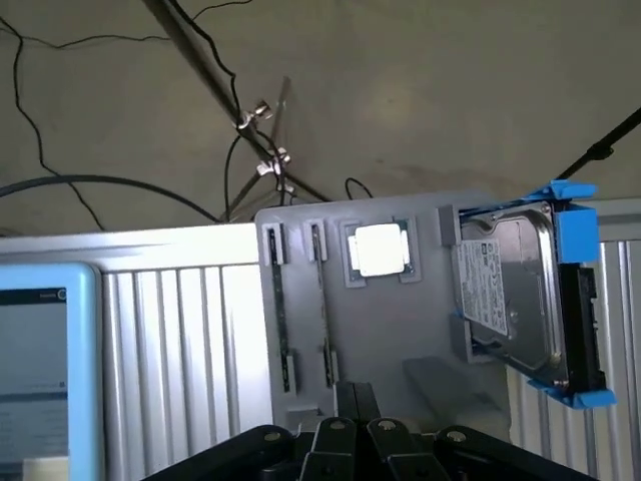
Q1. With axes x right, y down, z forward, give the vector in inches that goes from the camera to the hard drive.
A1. 4.6, 1.4, 9.6

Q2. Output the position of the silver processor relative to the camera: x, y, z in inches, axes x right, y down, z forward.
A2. 2.0, 0.2, 13.1

